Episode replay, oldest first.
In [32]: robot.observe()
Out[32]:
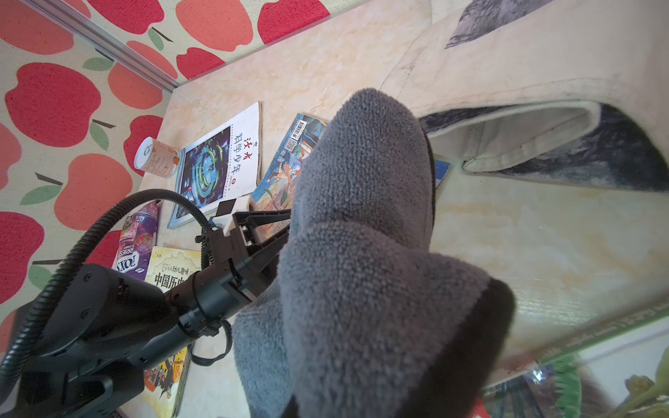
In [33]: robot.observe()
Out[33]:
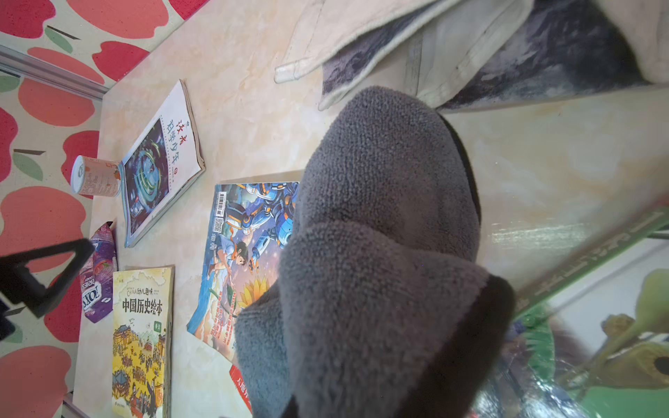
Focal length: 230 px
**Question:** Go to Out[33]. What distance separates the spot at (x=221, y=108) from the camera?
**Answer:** 35.8 cm

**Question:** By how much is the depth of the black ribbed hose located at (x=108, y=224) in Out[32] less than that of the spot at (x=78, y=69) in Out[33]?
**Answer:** 41.6 cm

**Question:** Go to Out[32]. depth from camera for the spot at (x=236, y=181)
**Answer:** 43.6 cm

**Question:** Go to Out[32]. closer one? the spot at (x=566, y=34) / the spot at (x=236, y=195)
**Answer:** the spot at (x=566, y=34)

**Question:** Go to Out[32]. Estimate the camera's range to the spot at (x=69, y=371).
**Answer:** 17.4 cm

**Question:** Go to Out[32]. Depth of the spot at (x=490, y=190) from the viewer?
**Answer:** 23.6 cm

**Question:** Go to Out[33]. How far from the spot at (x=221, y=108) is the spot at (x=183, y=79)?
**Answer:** 14.8 cm

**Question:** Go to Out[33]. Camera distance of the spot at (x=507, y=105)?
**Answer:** 17.6 cm

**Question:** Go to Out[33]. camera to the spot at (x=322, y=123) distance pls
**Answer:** 26.1 cm

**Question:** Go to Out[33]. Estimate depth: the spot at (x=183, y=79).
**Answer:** 42.9 cm

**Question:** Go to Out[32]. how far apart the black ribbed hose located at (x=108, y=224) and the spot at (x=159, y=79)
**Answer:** 75.1 cm

